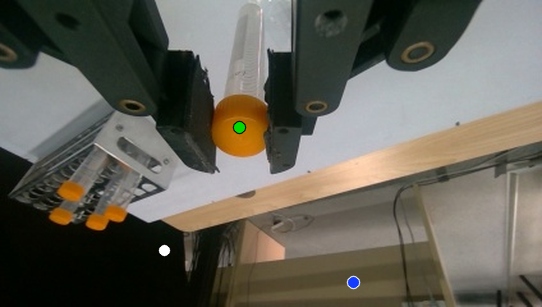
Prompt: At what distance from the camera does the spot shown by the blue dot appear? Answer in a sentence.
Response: Along the camera's viewing axis, the spot shown by the blue dot is 137.8 centimetres out.

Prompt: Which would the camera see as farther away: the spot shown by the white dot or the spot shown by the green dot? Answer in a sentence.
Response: Checking the spot shown by the white dot against the spot shown by the green dot, the farther from the camera turns out to be the spot shown by the white dot.

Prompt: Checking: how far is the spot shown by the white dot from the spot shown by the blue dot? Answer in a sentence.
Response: As the crow flies, the spot shown by the white dot to the spot shown by the blue dot is 95.1 centimetres.

